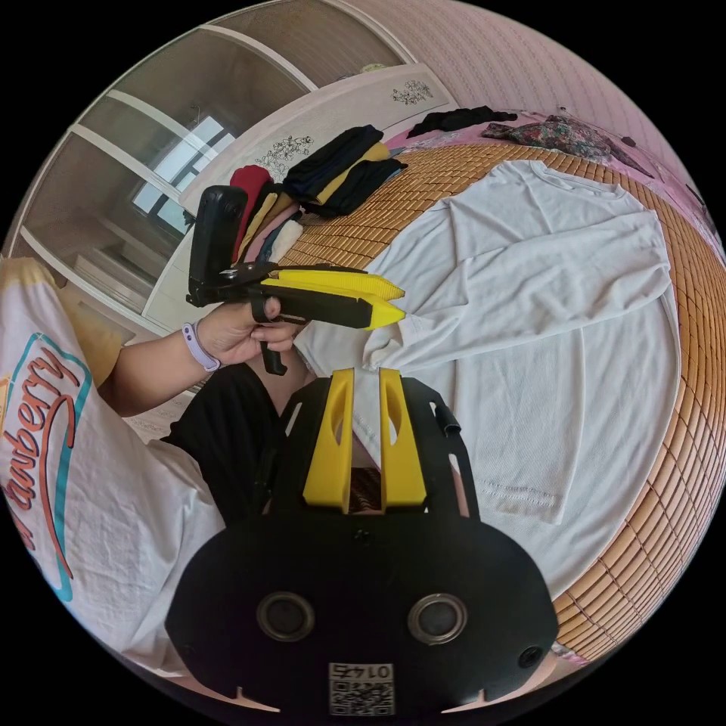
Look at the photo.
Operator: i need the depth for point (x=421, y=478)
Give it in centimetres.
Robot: about 6.3 cm
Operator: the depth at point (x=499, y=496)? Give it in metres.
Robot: about 0.148 m
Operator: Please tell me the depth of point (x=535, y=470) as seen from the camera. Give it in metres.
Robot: about 0.139 m
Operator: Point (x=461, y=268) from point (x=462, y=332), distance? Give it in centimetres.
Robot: about 10.5 cm
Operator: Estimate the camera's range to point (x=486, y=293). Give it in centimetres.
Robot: about 22.7 cm
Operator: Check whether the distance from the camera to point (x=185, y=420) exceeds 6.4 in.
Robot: yes
